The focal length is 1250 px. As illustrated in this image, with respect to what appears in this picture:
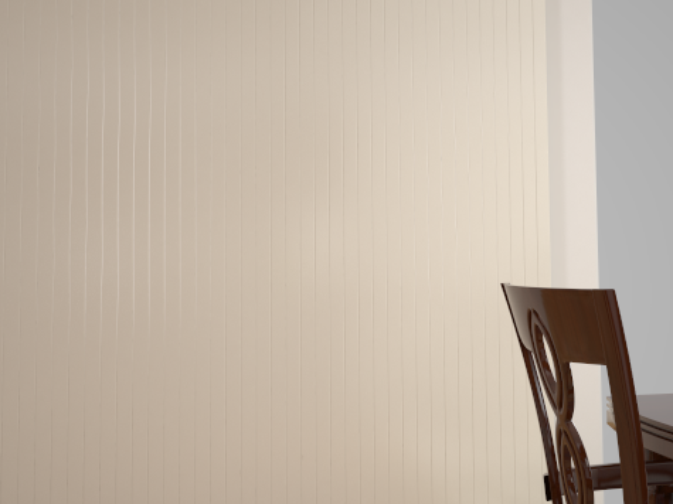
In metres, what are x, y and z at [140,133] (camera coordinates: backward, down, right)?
(-4.20, -0.40, -0.65)

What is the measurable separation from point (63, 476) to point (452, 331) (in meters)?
1.38

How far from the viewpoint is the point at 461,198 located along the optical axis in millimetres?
4435

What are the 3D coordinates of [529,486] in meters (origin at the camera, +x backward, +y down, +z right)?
(-4.48, 0.82, 0.68)

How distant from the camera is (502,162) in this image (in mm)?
4469

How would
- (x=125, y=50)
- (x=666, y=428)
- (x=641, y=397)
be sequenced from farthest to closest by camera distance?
(x=125, y=50)
(x=641, y=397)
(x=666, y=428)

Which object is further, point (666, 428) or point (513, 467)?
point (513, 467)

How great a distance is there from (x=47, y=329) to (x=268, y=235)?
0.78 m

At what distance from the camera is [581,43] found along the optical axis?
182 inches

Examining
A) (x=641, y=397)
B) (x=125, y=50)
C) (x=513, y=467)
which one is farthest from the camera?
(x=513, y=467)

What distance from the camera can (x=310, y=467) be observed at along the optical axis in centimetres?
433

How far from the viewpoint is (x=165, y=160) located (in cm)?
422

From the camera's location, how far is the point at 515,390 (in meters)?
4.48

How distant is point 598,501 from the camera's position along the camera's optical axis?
15.1 feet

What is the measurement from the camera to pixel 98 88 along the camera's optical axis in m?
4.18

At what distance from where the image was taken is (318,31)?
4.33 metres

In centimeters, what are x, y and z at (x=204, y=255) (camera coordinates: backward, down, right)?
(-425, 1, -44)

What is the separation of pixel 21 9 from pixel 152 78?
0.48 meters

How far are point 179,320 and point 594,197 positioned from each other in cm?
159

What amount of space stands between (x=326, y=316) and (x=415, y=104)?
81 centimetres

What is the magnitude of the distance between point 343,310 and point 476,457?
71 cm

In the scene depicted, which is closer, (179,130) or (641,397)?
(641,397)

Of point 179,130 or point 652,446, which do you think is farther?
point 179,130
